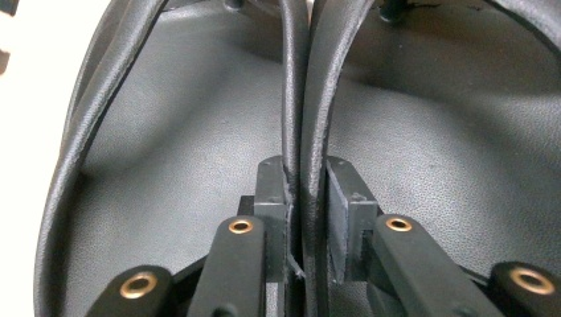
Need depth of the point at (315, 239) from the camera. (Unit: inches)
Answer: The camera is 3.3 in from the point at (315, 239).
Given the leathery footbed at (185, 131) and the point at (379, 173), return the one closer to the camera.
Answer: The point at (379, 173) is nearer.
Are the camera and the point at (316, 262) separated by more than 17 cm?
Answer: nope
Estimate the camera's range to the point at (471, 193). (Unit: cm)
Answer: Looks like 11.5 cm.
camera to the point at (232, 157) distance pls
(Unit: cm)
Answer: Its depth is about 14.6 cm.
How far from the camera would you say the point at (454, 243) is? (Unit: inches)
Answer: The point at (454, 243) sits about 4.3 in away.
